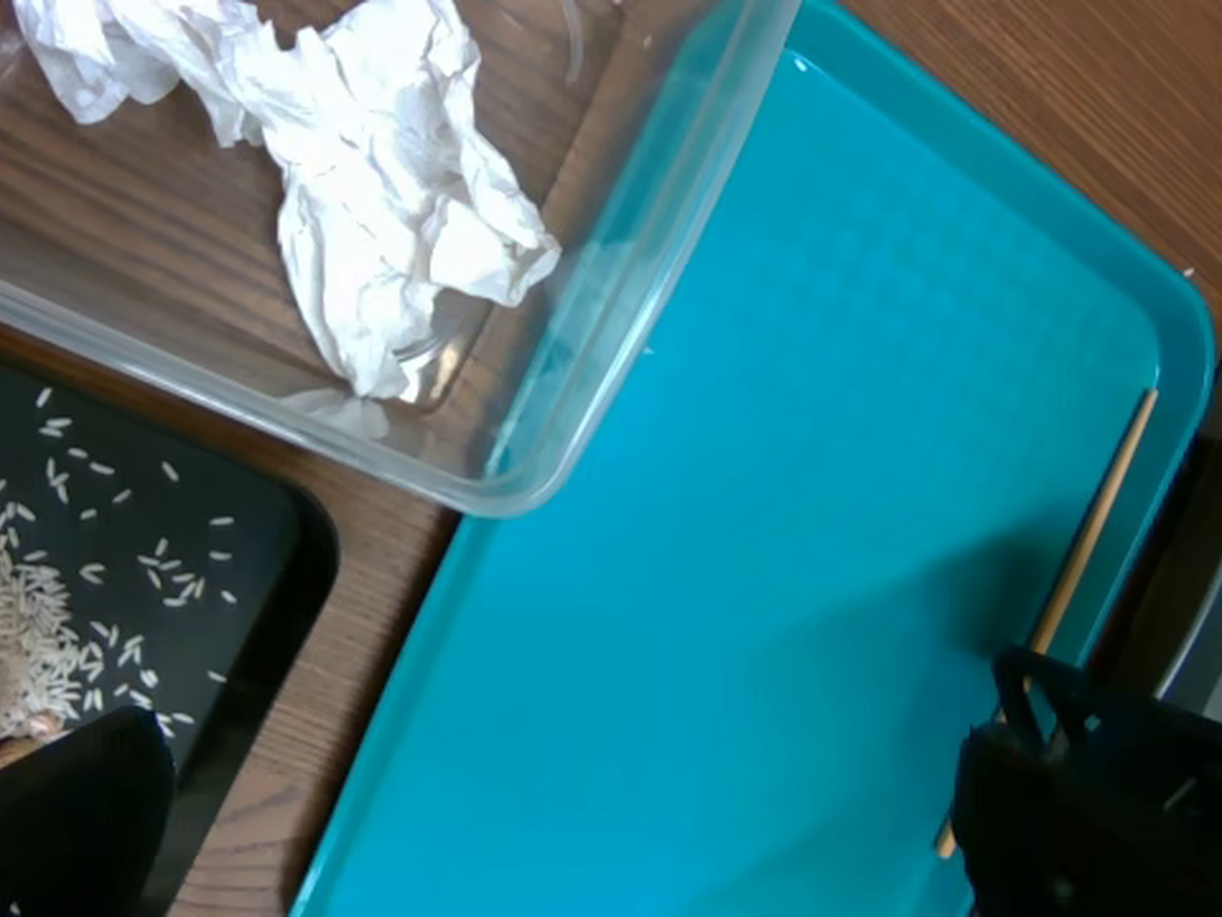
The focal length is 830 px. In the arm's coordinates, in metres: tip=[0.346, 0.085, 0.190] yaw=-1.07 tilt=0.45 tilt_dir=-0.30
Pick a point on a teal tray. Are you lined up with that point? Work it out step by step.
Teal tray: pixel (691, 696)
Where the gripper would land: (370, 475)
Error right in the picture ≈ 0.125 m
Error up in the picture ≈ -0.096 m
Picture right, in the arm's axes = (cos(yaw), sin(yaw)) = (cos(-1.07), sin(-1.07)) = (0.480, -0.877)
Picture up, in the arm's axes = (-sin(yaw), cos(yaw)) = (0.877, 0.480)
Move = error right × picture right + error up × picture up = 0.125 × (0.480, -0.877) + (-0.096) × (0.877, 0.480) = (-0.024, -0.156) m
Goal = tip + move = (0.346, 0.085) + (-0.024, -0.156) = (0.322, -0.071) m
Distance to move = √((-0.024)² + (-0.156)²) = 0.158 m
Lined up (within 0.02 m)? 0.158 ≥ 0.02, so no
